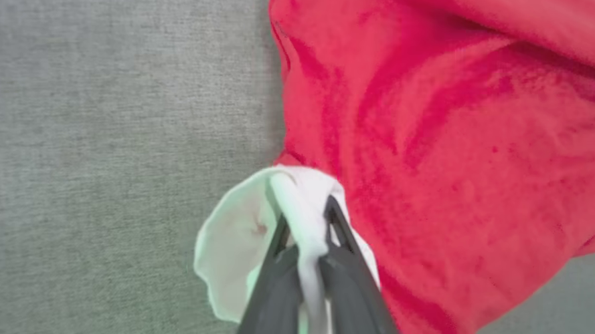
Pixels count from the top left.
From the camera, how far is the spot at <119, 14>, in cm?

About 13.8cm.

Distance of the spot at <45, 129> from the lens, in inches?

About 5.0in.

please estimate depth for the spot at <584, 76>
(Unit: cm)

About 17.7cm.

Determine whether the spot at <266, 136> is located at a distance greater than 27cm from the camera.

No.

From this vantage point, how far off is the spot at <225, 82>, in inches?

About 5.7in.

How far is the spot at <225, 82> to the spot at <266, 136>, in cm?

About 3.0cm.

